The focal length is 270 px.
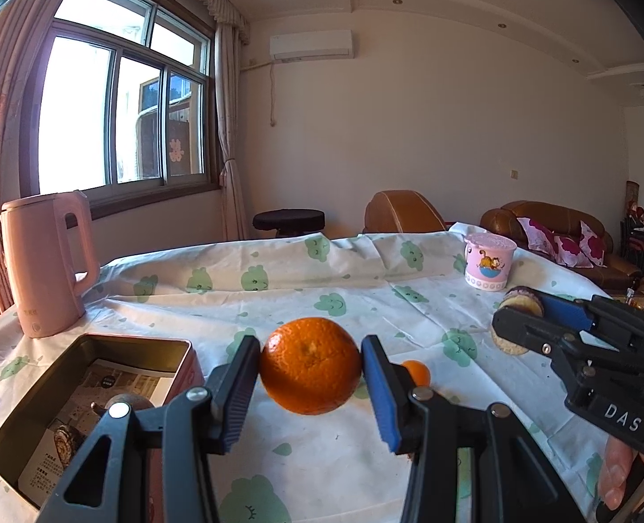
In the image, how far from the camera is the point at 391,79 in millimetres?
2116

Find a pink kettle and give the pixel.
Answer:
(44,264)

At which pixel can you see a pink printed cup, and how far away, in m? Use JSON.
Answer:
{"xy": [488, 262], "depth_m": 0.402}

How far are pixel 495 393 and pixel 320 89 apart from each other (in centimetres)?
269.8

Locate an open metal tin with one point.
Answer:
(81, 395)

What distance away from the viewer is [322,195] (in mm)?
2544

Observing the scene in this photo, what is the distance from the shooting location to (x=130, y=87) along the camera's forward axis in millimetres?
1125

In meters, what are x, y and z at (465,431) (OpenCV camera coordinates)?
(0.044, 0.050, 0.061)

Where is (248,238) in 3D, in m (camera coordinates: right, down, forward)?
(-0.692, -0.219, 2.495)

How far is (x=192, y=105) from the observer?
1880 mm

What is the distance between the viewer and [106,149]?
3.404 ft

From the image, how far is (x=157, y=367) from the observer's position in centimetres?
22.5

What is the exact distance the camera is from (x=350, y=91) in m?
2.203

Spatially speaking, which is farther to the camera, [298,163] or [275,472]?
[298,163]

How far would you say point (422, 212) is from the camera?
1.394 meters

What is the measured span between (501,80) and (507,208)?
4.652 feet

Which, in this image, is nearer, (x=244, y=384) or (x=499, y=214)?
(x=244, y=384)

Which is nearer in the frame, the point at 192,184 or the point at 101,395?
the point at 101,395

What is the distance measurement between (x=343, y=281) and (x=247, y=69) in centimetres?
276.4

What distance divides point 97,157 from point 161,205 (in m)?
0.561
